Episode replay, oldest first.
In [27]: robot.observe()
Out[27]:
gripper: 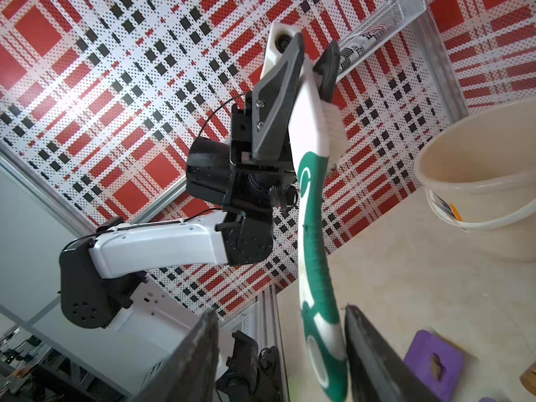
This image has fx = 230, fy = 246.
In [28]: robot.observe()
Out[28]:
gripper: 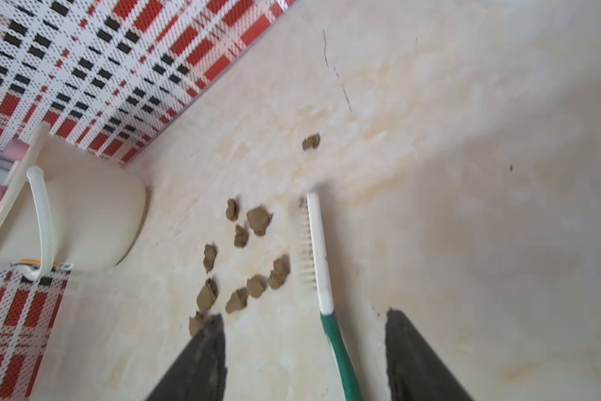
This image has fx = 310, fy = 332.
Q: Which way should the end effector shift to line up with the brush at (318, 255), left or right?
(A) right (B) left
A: A
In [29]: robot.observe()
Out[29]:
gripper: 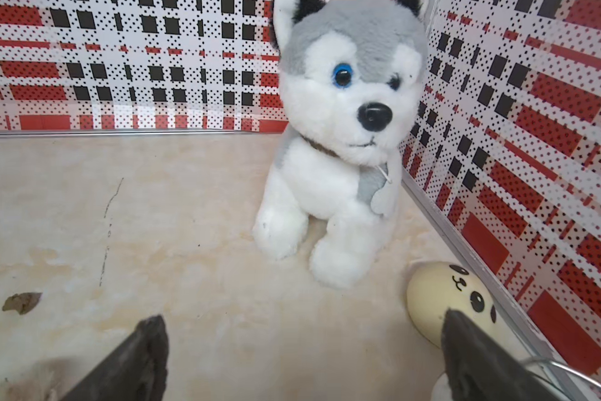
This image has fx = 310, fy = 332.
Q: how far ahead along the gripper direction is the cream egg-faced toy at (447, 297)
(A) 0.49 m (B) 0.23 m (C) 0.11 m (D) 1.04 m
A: C
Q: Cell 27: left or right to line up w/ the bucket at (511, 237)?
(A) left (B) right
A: B
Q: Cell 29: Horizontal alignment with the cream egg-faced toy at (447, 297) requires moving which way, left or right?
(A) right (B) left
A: A
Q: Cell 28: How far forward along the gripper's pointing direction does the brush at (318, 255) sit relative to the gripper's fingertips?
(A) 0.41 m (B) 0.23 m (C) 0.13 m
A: C
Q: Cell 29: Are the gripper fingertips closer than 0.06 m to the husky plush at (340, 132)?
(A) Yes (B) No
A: B
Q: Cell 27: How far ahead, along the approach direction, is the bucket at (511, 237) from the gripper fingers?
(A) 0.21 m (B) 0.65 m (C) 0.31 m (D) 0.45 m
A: A
